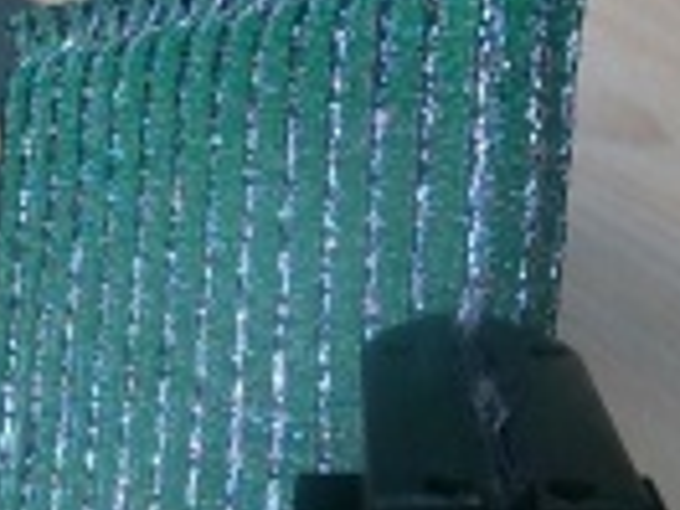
1. What distance separates the spot at pixel [610, 69] from the camera?
26.3 cm.
2. whats closer to the camera the spot at pixel [157, 141] or the spot at pixel [491, 342]
The spot at pixel [491, 342].
3. Please tell me the depth of the spot at pixel [172, 332] as seen from the camera.
14.2 cm.
4. What's the length of the vector from the spot at pixel [172, 332] to the spot at pixel [291, 430]?
2.4 cm.
5. How far away from the viewer does the spot at pixel [378, 69] sit?
12.6 cm.
6. How far is the spot at pixel [291, 430] from me, looking through this camera?
12.7 cm.
